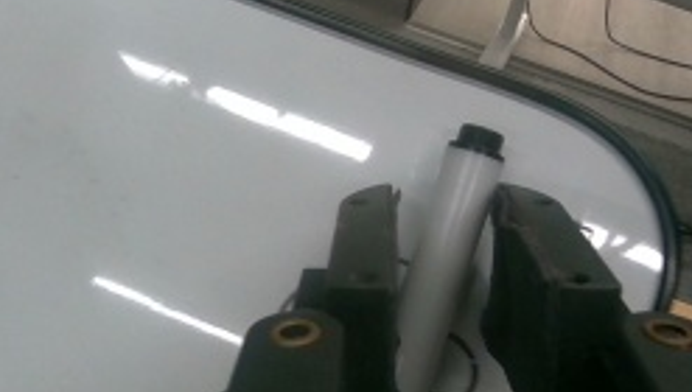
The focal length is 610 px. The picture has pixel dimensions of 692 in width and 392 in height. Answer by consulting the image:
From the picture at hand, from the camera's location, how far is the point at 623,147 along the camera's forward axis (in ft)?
0.35

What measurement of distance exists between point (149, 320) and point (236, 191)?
0.100ft

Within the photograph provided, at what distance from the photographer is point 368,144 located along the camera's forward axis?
0.12 metres

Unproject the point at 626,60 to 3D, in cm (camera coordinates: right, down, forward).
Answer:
(84.1, -40.9, 176.9)

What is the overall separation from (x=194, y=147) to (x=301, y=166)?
0.02m

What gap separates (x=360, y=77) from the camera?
0.12m

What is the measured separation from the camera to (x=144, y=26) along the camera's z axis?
0.13 m

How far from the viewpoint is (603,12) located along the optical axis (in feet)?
6.27

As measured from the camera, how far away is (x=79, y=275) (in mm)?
125

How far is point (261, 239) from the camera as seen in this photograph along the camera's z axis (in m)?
0.12

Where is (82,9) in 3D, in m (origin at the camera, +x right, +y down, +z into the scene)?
(-0.053, -0.038, 0.128)

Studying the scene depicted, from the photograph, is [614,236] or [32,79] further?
[32,79]

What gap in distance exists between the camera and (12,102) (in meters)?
0.13

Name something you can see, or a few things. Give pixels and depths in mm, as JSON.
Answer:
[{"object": "slim white marker", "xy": [446, 245], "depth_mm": 90}]

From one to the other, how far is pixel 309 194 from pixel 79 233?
0.05 metres
